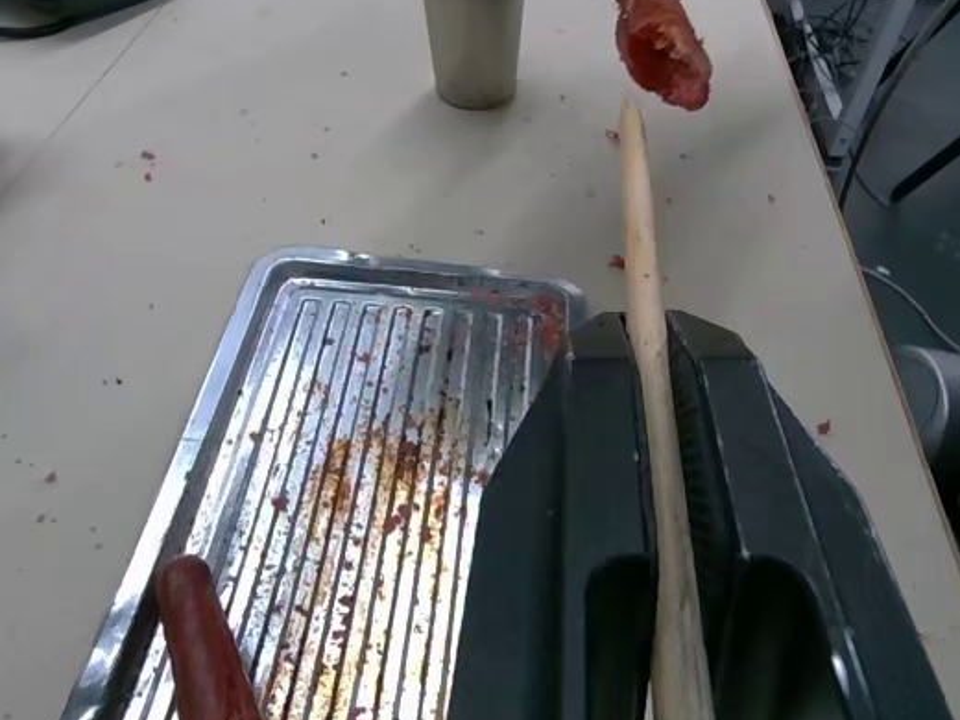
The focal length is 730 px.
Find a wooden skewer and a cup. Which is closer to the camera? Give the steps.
Wooden skewer: at (684, 702), depth ≈ 6.3 cm
Cup: at (473, 4), depth ≈ 36.3 cm
Compare the depths: 6.3 < 36.3
Closer: wooden skewer
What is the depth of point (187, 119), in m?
0.387
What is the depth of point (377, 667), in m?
0.210
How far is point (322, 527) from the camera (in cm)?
23.6
